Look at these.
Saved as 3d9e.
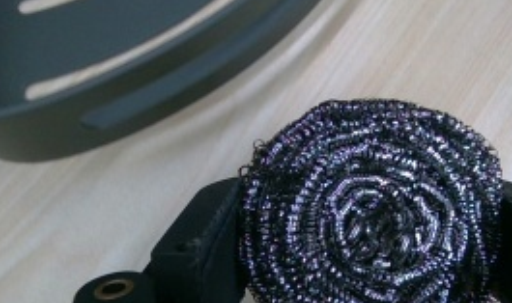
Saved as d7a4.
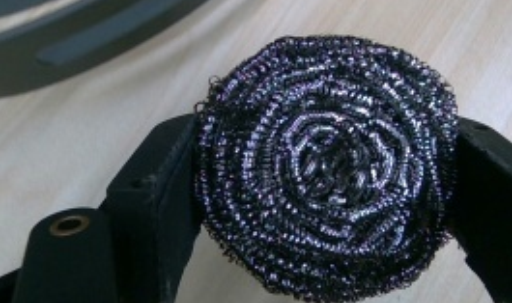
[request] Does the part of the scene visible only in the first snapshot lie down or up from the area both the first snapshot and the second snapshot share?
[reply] up
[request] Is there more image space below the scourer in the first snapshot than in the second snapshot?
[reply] no
